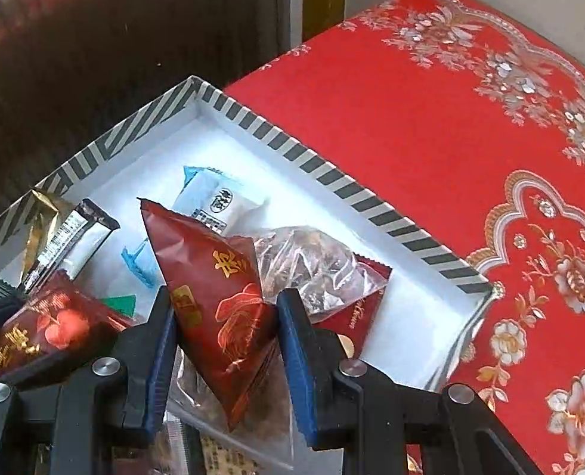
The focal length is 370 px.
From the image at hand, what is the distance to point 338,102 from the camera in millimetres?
271

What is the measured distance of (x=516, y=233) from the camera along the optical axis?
0.723ft

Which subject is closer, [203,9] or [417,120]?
[417,120]

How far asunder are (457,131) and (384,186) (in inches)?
3.65

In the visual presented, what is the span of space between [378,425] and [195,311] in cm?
6.0

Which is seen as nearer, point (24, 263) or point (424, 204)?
point (24, 263)

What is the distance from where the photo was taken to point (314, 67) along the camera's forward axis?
29.2 cm

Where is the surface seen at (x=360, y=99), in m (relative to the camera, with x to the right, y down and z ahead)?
(0.057, -0.107, 0.273)

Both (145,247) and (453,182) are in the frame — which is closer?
(145,247)

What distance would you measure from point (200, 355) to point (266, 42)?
24.26 inches

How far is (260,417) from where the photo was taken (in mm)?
123

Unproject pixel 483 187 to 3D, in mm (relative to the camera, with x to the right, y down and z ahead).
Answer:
(139, -33, 238)

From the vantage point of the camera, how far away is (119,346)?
8.6cm

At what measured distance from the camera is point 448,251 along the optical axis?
0.550 feet

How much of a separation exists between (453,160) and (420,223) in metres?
0.067

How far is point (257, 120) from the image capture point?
205mm

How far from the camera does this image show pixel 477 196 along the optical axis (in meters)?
0.234

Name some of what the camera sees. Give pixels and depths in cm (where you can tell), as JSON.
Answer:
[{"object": "red triangular snack pouch", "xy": [217, 300], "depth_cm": 10.2}, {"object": "red floral cloth", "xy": [560, 204]}]
